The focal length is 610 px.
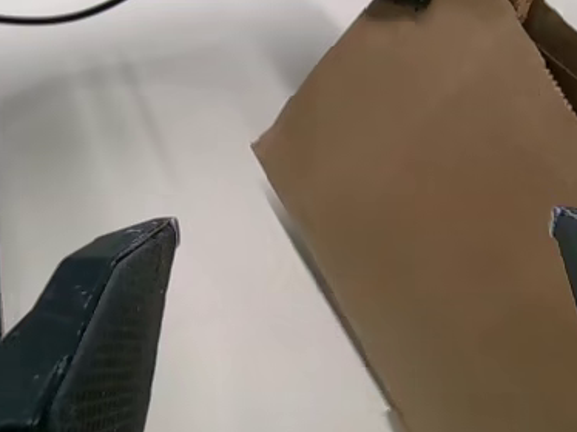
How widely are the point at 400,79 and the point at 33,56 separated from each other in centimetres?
26.9

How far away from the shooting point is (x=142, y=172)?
0.35m

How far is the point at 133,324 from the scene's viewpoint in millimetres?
81

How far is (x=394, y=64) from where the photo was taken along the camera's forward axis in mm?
243

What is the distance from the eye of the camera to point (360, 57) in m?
0.26

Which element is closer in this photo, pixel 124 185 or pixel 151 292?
pixel 151 292

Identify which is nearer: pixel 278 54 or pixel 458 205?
pixel 458 205

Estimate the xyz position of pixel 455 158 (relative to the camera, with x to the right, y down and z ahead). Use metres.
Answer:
(0.061, -0.021, 0.218)

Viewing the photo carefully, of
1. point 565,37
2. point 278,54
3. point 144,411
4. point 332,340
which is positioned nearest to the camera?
point 144,411

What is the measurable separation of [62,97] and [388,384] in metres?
0.26

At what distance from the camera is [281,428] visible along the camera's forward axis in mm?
268

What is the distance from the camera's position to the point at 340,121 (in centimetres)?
27.3

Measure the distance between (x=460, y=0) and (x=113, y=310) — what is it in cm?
18.6

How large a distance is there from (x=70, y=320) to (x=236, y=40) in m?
0.37

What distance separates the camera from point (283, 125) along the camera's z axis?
309 mm

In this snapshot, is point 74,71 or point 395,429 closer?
point 395,429

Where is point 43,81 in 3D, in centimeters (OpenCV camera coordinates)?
(-15.6, -8.6, 38.7)

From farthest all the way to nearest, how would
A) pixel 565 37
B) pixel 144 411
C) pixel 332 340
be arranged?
pixel 332 340, pixel 565 37, pixel 144 411

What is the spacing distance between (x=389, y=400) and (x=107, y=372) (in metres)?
0.23

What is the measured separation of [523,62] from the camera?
191 mm

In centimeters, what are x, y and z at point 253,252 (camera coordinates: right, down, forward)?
(-1.8, 1.8, 32.1)

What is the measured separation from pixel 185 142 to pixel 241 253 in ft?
0.28

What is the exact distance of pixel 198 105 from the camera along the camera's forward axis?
0.38 metres
